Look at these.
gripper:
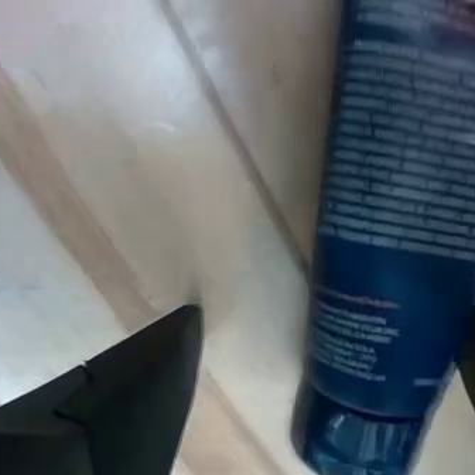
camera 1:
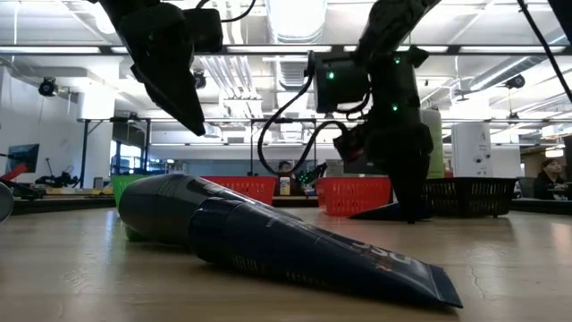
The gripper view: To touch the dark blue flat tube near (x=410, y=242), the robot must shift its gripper 0.4 inches to the right, 1.1 inches up and 0.8 inches back.
